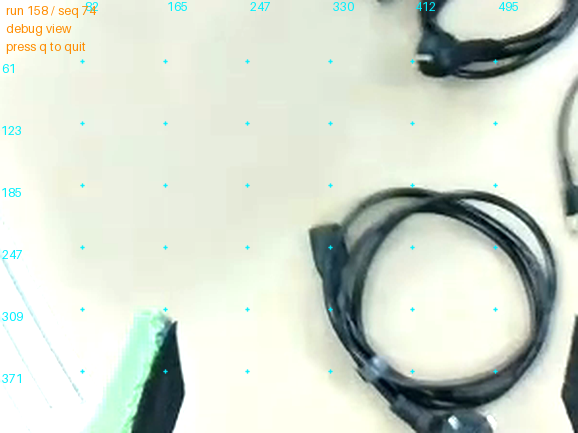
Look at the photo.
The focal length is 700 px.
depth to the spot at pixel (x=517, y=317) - 46.0 centimetres.
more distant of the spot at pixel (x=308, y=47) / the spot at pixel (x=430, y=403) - The spot at pixel (x=308, y=47).
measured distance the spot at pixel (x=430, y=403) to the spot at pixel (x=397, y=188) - 15.2 centimetres.
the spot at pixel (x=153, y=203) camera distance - 49.2 centimetres.
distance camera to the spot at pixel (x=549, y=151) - 49.4 centimetres.
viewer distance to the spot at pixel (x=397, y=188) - 48.9 centimetres.
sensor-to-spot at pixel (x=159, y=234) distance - 48.5 centimetres.
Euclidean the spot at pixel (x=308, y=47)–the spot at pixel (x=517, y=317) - 25.4 centimetres.
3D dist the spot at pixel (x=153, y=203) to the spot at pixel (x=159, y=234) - 2.3 centimetres.
